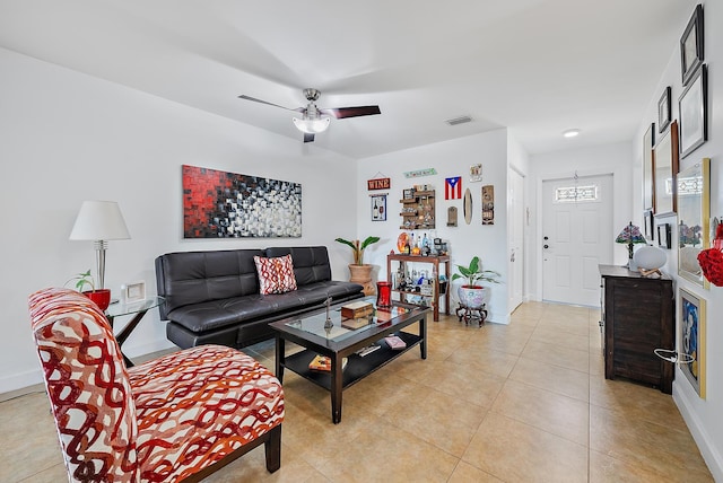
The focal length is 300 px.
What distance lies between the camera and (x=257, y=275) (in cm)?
329

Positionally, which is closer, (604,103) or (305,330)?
(305,330)

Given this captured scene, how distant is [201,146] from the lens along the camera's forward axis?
3164mm

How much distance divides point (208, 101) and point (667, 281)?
157 inches

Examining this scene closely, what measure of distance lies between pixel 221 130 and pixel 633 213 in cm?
515

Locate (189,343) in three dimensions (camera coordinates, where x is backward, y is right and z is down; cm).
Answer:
(-229, -131, 78)

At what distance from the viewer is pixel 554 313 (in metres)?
4.05

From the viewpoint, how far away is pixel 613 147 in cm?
412

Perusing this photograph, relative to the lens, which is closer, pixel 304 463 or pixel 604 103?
pixel 304 463

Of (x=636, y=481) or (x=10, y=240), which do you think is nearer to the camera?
(x=636, y=481)

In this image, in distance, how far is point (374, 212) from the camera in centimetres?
490

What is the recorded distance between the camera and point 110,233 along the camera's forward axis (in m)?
2.13

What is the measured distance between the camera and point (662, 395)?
2035mm

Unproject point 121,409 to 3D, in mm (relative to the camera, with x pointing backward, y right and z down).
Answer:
(-954, -761, 532)

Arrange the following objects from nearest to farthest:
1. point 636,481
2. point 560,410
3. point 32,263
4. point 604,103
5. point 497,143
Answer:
point 636,481
point 560,410
point 32,263
point 604,103
point 497,143

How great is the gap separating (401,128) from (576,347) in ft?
9.63

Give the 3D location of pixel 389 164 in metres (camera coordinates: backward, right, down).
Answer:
(-4.74, 0.44, -1.22)

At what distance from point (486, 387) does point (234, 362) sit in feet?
5.68

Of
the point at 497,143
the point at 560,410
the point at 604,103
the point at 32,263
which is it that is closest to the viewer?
the point at 560,410

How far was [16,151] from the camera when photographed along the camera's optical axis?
2178 mm

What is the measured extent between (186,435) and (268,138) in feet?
11.0

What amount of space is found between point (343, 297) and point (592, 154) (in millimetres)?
4029

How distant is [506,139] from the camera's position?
11.8 ft
